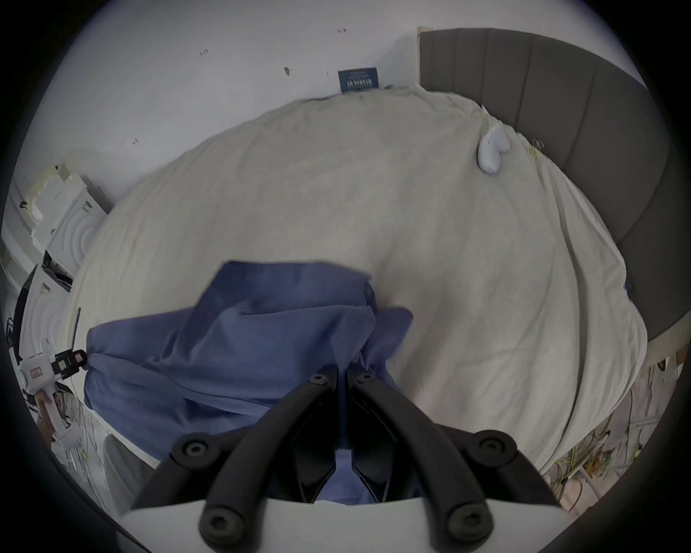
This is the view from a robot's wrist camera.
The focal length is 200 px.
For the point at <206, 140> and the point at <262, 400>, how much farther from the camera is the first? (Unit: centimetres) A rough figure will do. Close to 54 cm.
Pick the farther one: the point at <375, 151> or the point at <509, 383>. It's the point at <375, 151>.
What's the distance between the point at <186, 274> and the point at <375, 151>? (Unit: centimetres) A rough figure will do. I get 34 cm.
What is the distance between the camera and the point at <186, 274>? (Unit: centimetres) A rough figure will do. 23 cm, roughly.
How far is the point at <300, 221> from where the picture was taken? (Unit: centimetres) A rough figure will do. 24 cm or so.
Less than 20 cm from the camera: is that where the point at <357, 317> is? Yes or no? Yes.
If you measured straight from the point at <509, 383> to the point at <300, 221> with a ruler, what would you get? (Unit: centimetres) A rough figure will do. Around 27 cm, point to point.
